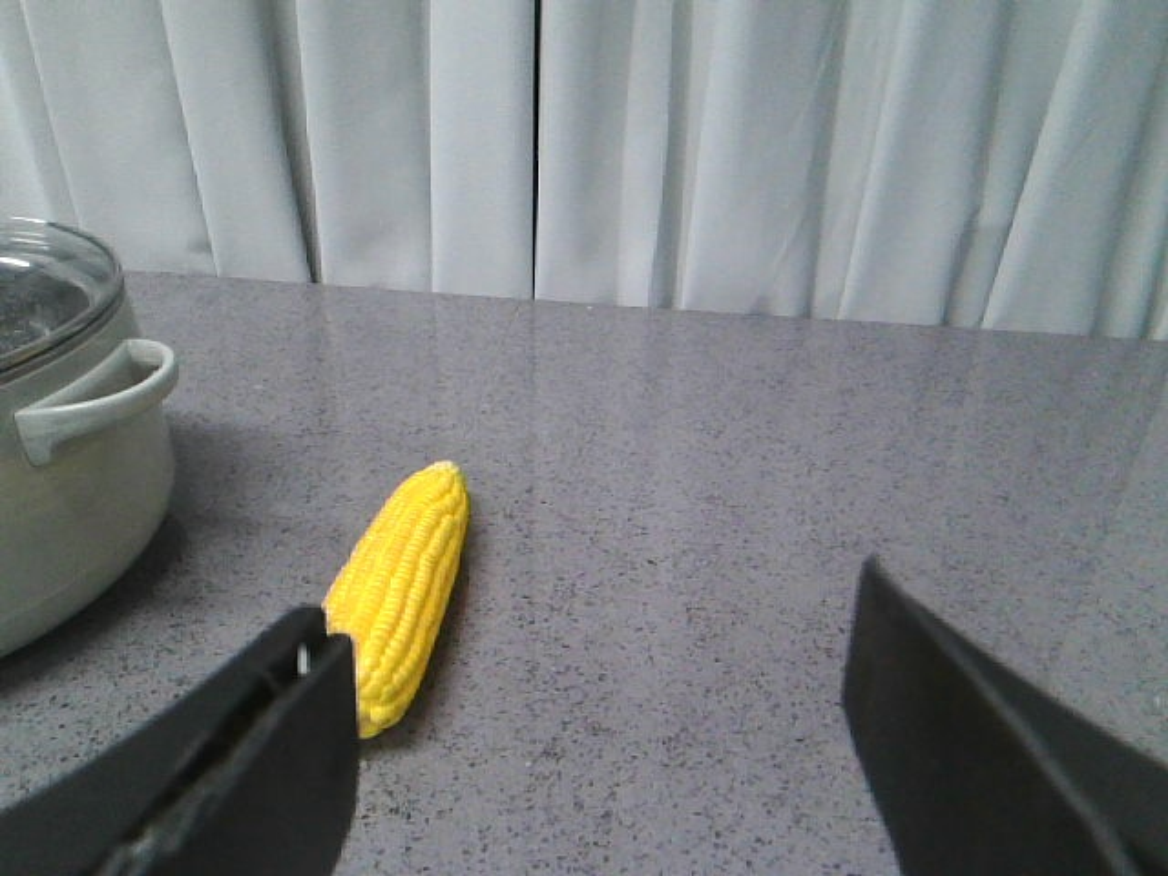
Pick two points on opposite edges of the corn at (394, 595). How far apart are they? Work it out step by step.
Actual size ≈ 4.9 cm
Opposite edges: (337, 577), (445, 612)
Size in the image = √((445 - 337)² + (612 - 577)²) = 114 px
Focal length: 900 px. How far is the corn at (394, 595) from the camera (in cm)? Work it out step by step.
Distance from the camera = focal length · actual size / size in the image = 900 · 4.9 / 114 = 38.7 cm
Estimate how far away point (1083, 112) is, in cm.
66.9
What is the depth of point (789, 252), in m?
0.75
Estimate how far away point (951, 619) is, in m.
0.45
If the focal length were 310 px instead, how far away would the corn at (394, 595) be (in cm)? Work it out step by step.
Distance from the camera = focal length · actual size / size in the image = 310 · 4.9 / 114 = 13.3 cm
